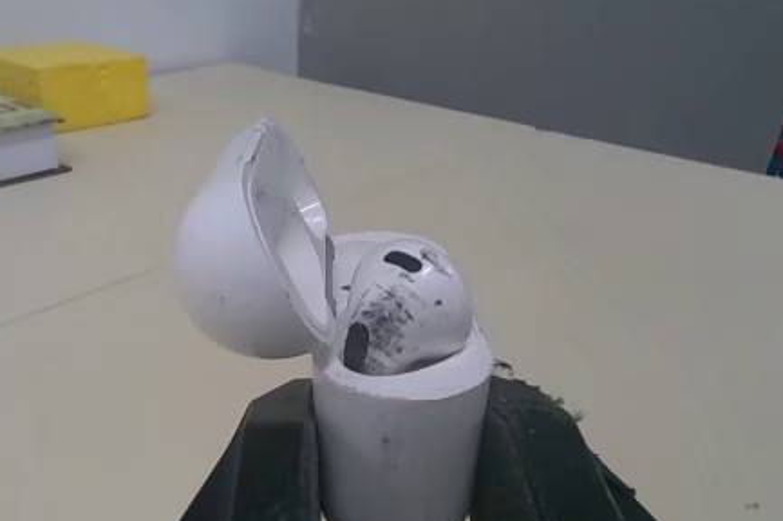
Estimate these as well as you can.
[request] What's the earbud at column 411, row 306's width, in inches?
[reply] 0.5 in
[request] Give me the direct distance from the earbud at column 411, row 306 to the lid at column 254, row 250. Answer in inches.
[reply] 0.7 in
